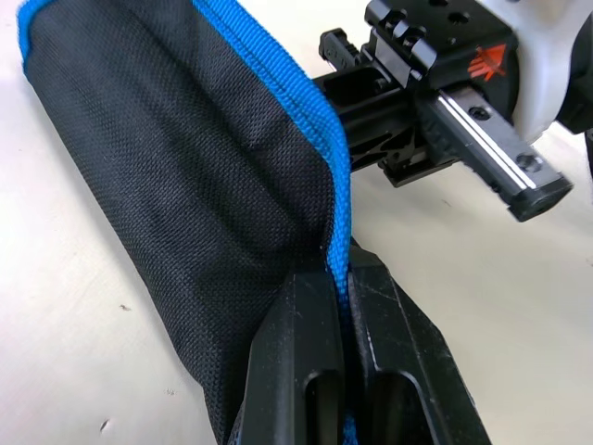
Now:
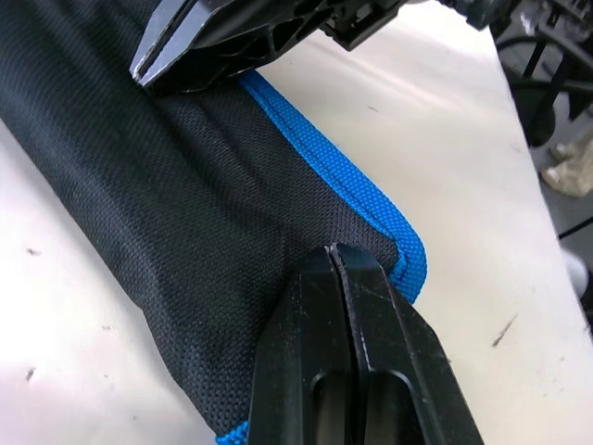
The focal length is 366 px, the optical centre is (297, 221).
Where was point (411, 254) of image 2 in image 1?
hidden
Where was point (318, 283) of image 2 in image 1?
on the gripper
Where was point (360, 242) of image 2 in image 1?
hidden
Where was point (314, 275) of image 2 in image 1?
on the gripper
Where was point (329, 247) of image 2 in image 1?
on the gripper
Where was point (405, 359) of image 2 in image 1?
on the gripper
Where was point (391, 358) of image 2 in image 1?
on the gripper
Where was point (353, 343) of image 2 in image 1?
on the gripper
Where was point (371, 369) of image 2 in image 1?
on the gripper
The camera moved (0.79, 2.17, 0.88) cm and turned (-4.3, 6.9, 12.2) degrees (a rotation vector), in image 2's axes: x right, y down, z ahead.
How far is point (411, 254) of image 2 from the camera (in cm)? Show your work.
Match in image 1: hidden, so can't triangulate
Depth ≈ 10.5 cm
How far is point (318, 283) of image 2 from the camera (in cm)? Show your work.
Match in image 1: it moves with the camera, so can't triangulate
Depth ≈ 7.3 cm
